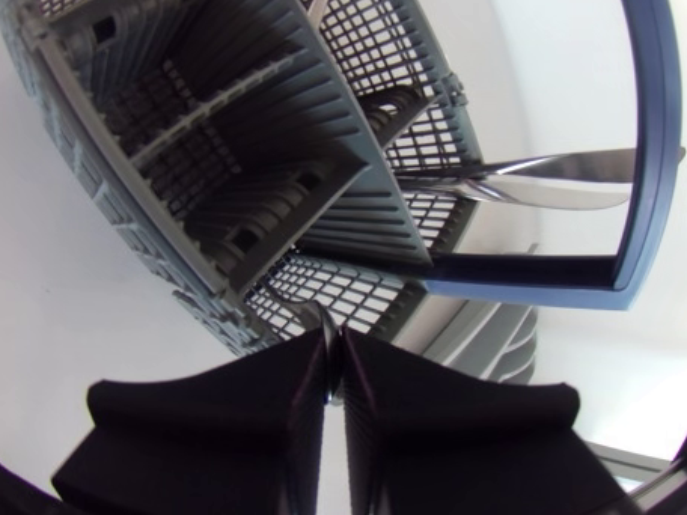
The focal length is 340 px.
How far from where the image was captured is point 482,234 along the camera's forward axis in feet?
1.469

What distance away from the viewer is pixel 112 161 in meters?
0.063

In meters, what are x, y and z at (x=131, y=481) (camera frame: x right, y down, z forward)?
(-0.028, 0.030, 0.032)

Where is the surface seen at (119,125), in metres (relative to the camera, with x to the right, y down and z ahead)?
(-0.119, -0.069, 0.144)

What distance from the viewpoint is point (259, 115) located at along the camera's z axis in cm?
14.3

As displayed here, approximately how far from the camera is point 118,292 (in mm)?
163

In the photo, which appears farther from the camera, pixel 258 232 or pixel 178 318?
pixel 178 318

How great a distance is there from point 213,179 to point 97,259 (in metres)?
0.082

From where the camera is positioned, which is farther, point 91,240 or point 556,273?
point 91,240

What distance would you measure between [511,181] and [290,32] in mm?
134

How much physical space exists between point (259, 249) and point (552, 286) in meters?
0.106

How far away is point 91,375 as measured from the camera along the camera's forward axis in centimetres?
15.3

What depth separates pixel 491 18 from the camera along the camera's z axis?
45.0 cm

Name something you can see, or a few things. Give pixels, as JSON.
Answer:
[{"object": "slim metal handle", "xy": [320, 318]}]

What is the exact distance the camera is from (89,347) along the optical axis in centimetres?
15.2

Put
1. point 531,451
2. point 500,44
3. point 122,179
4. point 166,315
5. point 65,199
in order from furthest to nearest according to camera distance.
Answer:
point 500,44 → point 166,315 → point 65,199 → point 122,179 → point 531,451

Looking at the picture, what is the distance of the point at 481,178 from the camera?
16.9 cm

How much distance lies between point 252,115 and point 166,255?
0.093 m
